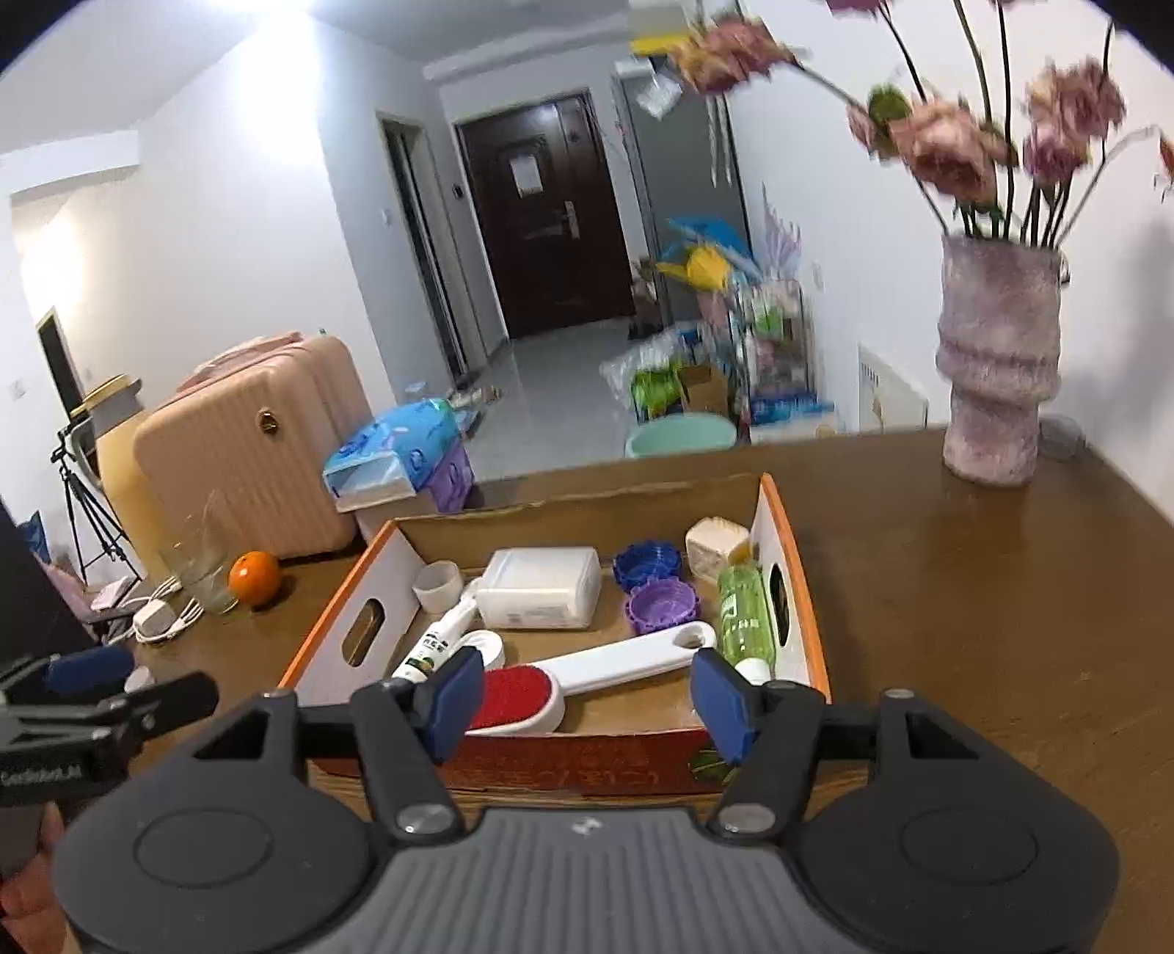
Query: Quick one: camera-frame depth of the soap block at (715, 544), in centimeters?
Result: 38.7 cm
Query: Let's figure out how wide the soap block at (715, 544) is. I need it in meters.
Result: 0.050 m
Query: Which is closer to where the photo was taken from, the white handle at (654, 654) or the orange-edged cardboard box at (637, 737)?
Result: The orange-edged cardboard box
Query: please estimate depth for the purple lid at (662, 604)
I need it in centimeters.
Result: 37.6 cm
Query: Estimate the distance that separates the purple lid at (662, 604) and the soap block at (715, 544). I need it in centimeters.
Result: 5.9 cm
